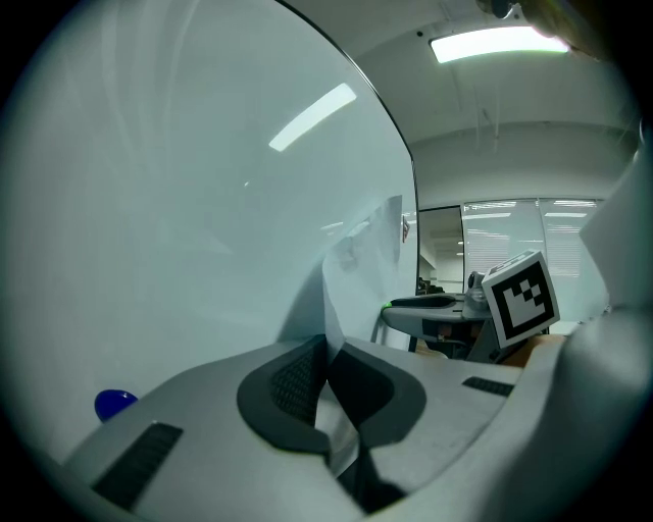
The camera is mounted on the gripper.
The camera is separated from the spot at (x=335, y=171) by 5.3 in.
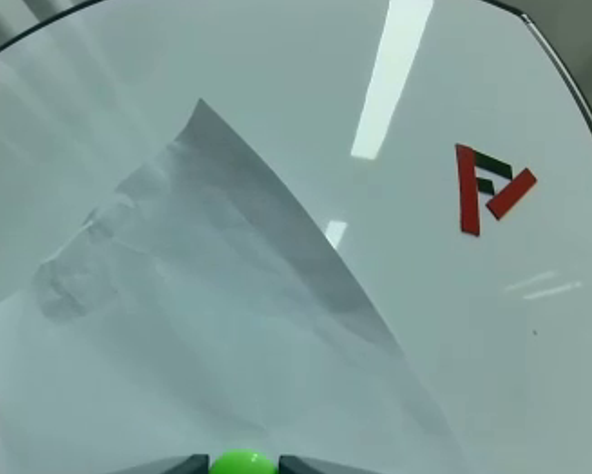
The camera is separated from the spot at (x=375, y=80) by 6.9 in.
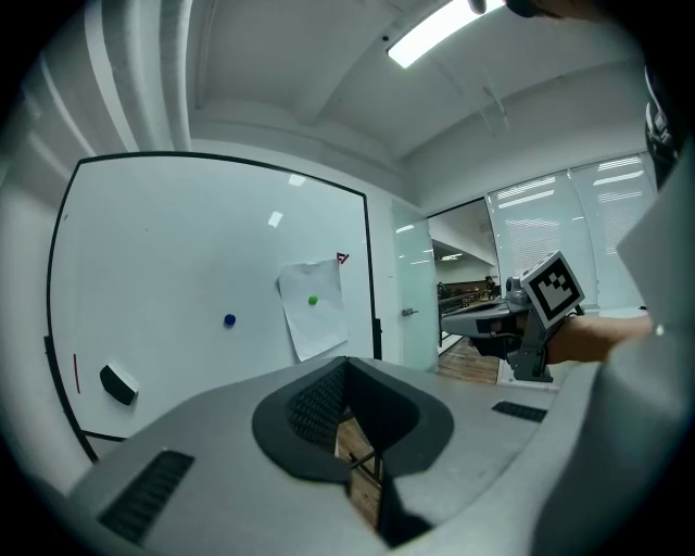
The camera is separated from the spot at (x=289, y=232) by 19.9 in.
